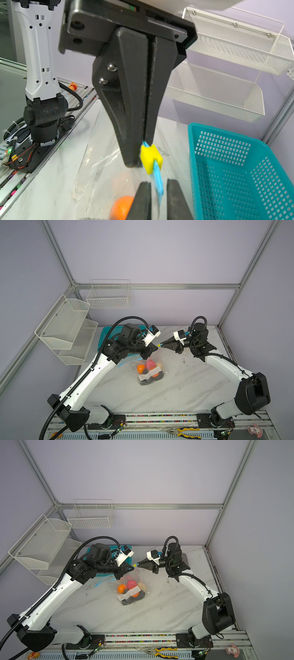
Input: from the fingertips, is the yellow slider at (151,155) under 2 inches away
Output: Yes.
